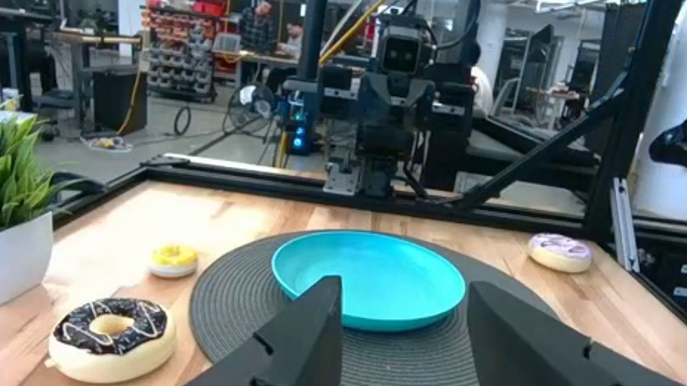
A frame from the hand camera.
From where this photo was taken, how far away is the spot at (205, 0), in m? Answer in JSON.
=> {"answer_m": 4.42}
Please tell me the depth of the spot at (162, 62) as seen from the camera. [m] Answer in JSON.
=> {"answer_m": 4.45}
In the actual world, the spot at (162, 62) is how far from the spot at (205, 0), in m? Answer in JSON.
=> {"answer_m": 0.67}
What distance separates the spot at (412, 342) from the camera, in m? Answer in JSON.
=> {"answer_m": 0.44}
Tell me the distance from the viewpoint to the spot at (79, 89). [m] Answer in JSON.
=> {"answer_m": 3.89}
